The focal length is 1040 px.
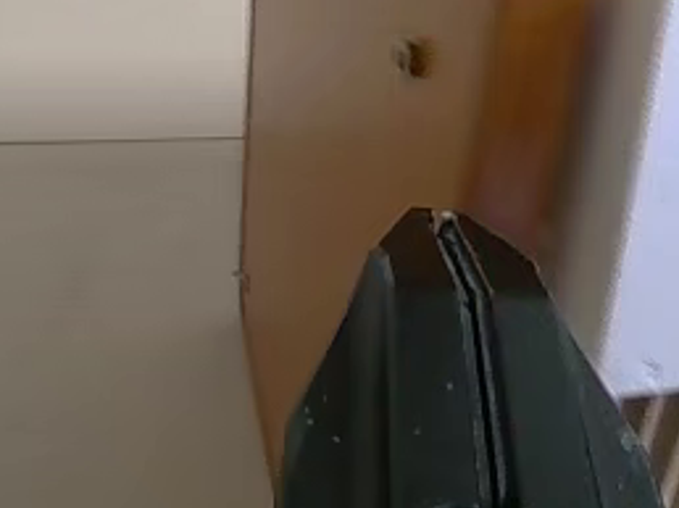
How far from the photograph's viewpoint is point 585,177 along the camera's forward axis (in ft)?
0.36

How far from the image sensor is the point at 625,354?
113 millimetres

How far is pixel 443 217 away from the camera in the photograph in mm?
99

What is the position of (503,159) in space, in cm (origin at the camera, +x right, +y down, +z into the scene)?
(1.7, -1.0, 10.8)

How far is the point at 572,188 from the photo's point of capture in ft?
0.36

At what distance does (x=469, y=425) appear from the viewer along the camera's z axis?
0.07 meters

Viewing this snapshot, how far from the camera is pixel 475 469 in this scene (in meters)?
0.07

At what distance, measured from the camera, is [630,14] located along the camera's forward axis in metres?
0.10

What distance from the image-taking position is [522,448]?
0.07m

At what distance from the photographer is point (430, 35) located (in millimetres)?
119
